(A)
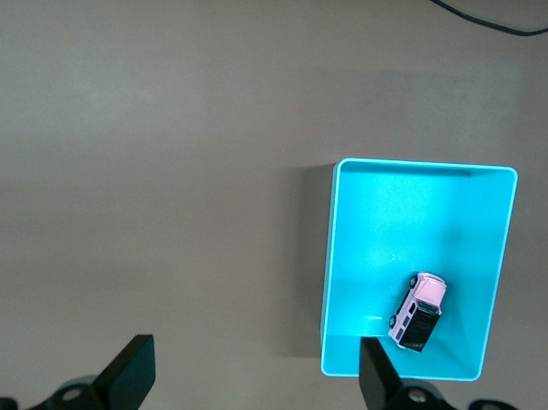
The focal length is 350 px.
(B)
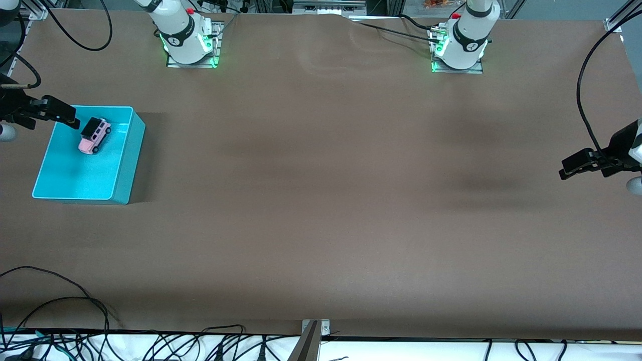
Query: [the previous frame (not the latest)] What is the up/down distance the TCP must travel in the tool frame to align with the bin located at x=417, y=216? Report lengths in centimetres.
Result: Go 1.8 centimeters up.
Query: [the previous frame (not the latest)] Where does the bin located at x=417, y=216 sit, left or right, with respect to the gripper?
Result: Right!
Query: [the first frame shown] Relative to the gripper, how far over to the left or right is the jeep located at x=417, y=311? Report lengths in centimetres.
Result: 21.2 centimeters right, more or less.
